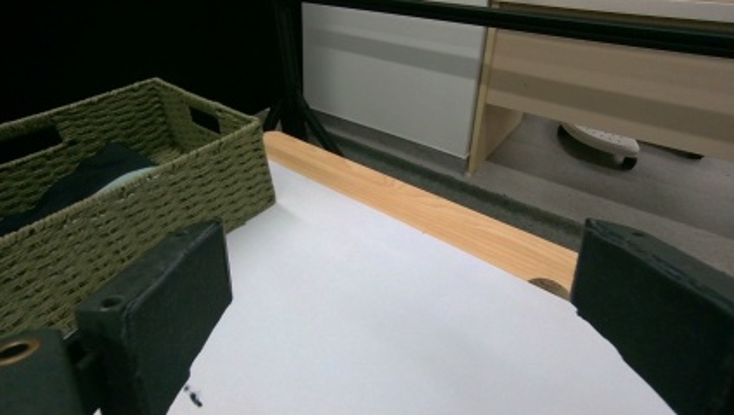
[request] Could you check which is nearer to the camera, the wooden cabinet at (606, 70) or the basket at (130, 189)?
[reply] The basket is nearer.
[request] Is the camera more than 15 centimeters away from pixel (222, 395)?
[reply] yes
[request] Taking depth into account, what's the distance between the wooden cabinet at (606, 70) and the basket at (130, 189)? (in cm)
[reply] Looks like 129.8 centimeters.
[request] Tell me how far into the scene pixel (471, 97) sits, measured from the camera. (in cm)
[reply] The depth is 142.6 centimeters.
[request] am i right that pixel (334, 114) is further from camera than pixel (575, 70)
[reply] yes
